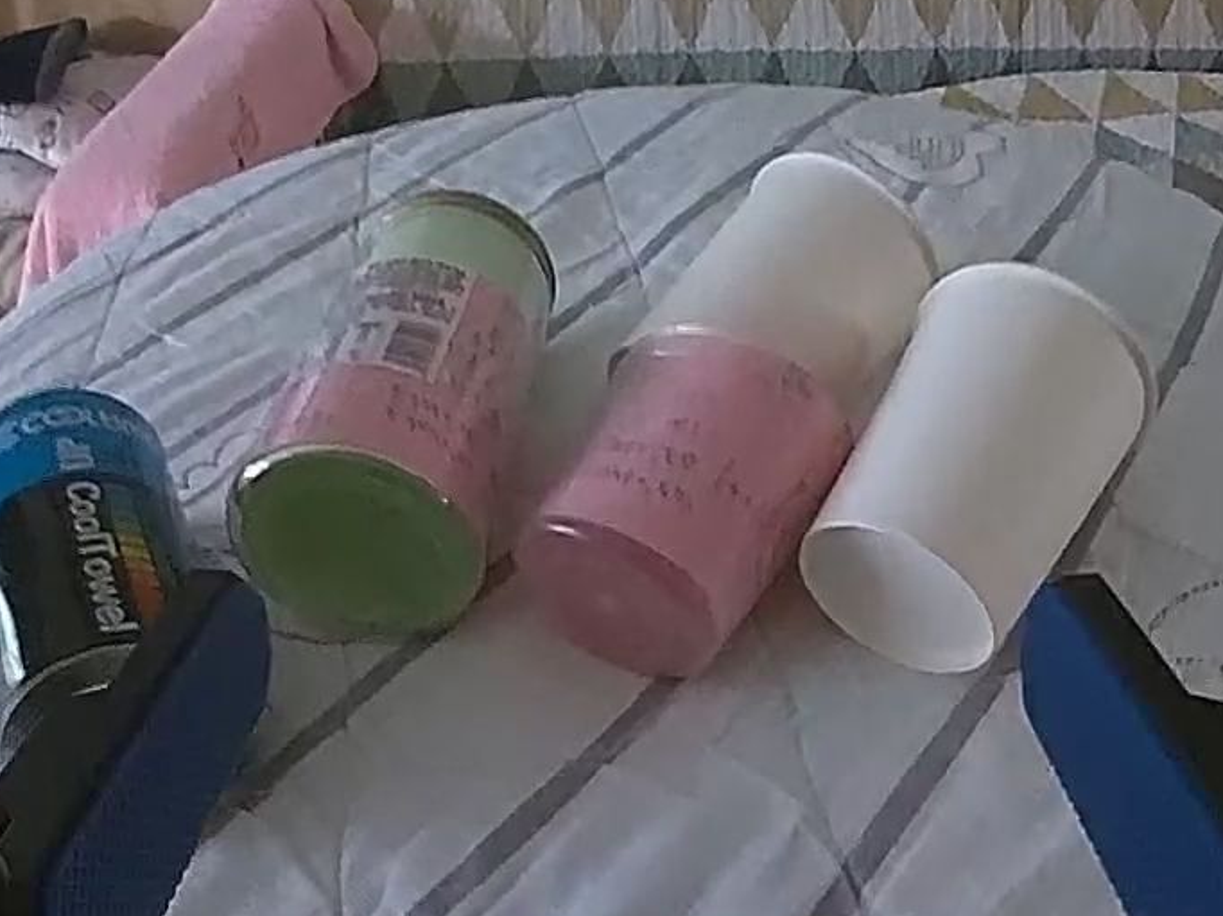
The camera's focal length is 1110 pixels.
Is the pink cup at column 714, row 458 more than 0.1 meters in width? no
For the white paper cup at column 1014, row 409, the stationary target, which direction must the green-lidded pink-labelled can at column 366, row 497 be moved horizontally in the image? right
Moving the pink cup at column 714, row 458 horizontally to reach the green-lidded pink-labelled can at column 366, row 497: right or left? left
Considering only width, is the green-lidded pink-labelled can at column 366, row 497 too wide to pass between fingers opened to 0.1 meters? no
